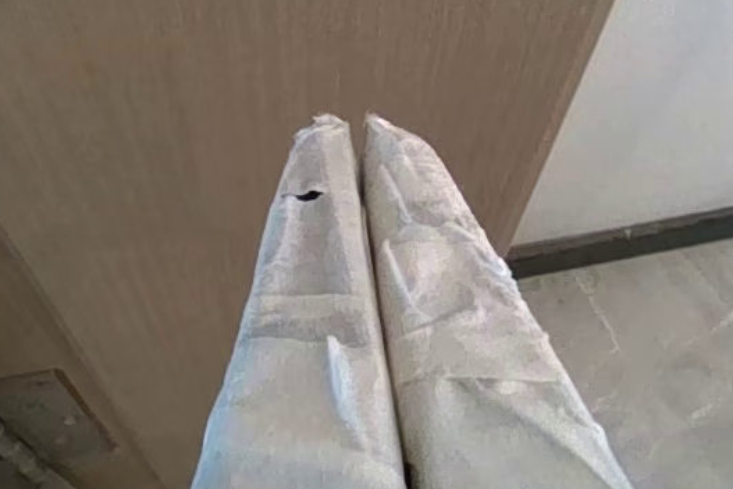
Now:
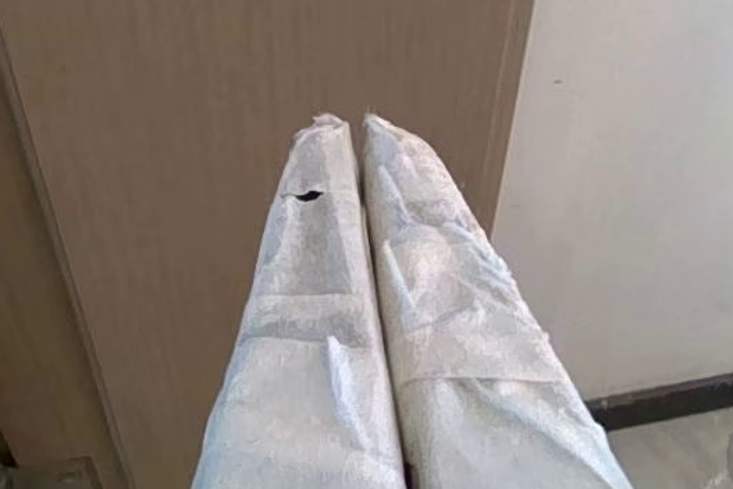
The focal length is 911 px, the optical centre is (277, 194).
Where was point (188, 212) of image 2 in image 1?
[153, 161]
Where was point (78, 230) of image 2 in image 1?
[4, 187]
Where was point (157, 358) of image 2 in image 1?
[127, 300]
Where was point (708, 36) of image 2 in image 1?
out of view
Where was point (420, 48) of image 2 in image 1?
out of view
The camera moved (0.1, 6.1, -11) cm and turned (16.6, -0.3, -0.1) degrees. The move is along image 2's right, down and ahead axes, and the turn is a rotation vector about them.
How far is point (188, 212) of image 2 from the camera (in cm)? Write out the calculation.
Same point in image 1: (153, 161)
Lens distortion: small
Corrected for the turn = (153, 161) rotated by (-16.6, 0.3, 0.1) degrees = (154, 430)
Parallax in y = 430 - 212 = 218 px
Pixels from centre = 430 - 194 = 236 px
Depth = (focal length × move down - pixels from centre × move ahead) / parallax = (911 × 6.1 - 236 × (-11)) / 218 = (5557.1 - (-2596)) / 218 = 8153.1 / 218 = 37.4 cm
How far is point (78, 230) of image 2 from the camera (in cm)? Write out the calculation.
Same point in image 1: (4, 187)
Lens distortion: small
Corrected for the turn = (4, 187) rotated by (-16.6, 0.3, 0.1) degrees = (-2, 457)
Parallax in y = 457 - 230 = 227 px
Pixels from centre = 457 - 194 = 263 px
Depth = (focal length × move down - pixels from centre × move ahead) / parallax = (911 × 6.1 - 263 × (-11)) / 227 = (5557.1 - (-2893)) / 227 = 8450.1 / 227 = 37.2 cm
